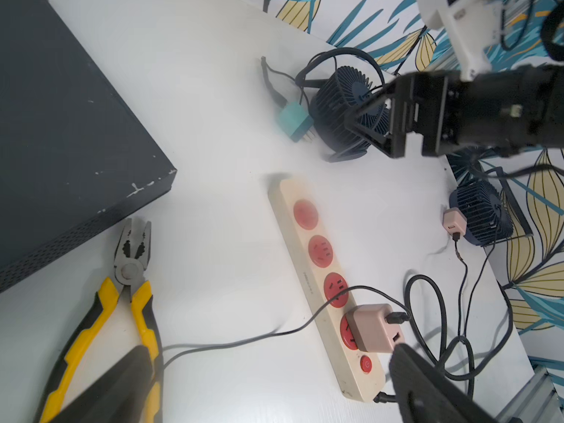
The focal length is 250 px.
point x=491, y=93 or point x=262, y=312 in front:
point x=491, y=93
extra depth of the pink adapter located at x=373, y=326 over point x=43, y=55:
6.9 centimeters
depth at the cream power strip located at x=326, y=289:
28.5 centimeters
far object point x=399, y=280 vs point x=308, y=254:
point x=399, y=280
